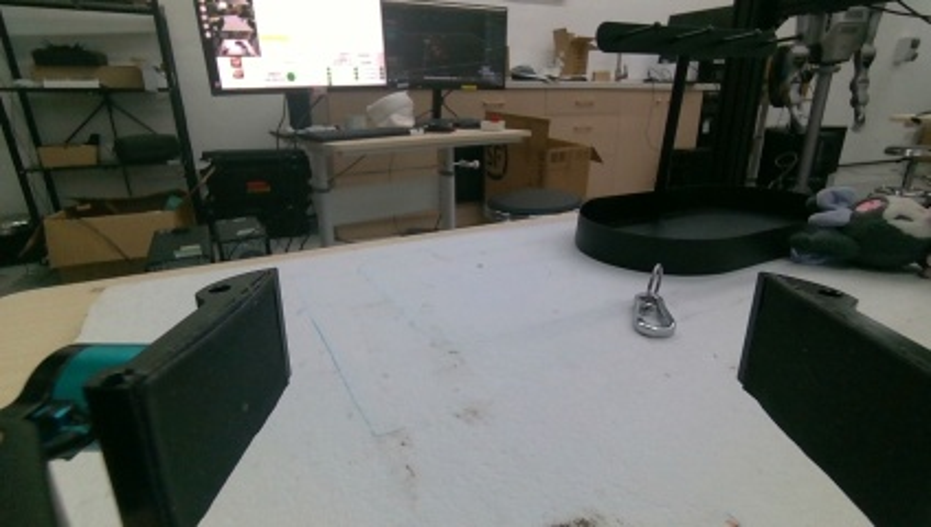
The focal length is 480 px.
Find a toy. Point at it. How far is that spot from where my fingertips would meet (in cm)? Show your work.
Where the fingertips would meet: pixel (506, 294), depth ~ 11.4 cm
Toy: pixel (870, 233), depth ~ 37.2 cm
Ahead = object depth - fingertip depth = 37.2 - 11.4 = 25.8 cm
Right of the fingertips ~ 30.9 cm
Down from the fingertips ~ -3.1 cm
Distance = sqrt(ahead**2 + right**2 + down**2) = sqrt(25.8**2 + 30.9**2 + (-3.1)**2) = 40.4 cm
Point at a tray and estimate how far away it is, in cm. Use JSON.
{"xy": [712, 225], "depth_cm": 51.0}
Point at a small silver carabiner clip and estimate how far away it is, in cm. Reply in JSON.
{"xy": [655, 323], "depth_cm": 29.3}
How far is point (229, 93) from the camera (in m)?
1.51
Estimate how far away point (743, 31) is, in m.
0.48
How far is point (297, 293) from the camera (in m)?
0.35
